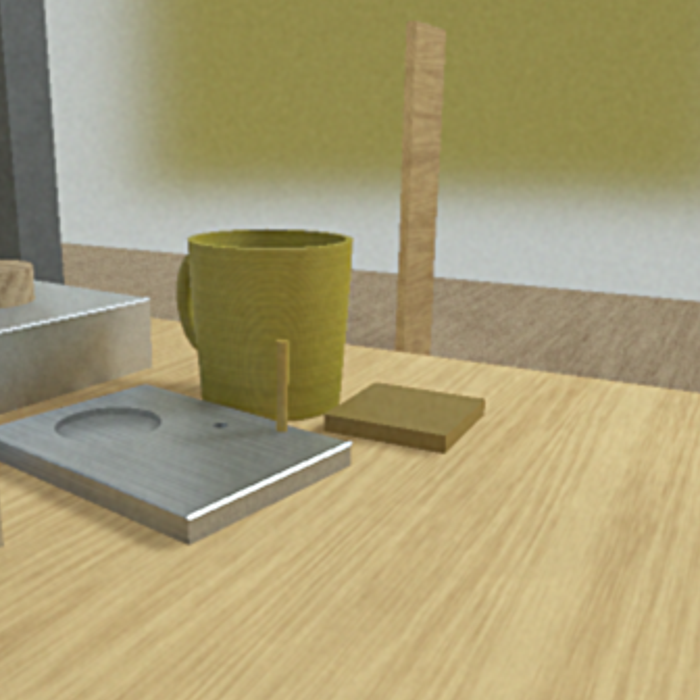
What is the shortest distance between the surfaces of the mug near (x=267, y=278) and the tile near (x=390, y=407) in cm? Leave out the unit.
0.9
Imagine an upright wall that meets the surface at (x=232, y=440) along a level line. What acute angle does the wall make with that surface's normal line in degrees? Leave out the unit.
0
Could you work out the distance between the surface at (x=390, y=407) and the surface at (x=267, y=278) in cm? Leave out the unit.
8.6
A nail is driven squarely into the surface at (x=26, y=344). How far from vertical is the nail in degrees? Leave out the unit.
90
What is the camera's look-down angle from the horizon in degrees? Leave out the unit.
15
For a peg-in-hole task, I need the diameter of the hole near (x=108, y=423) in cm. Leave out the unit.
4.6
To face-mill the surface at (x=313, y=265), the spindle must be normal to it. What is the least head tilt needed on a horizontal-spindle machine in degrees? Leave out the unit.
3
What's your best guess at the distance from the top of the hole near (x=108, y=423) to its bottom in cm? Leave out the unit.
0.4
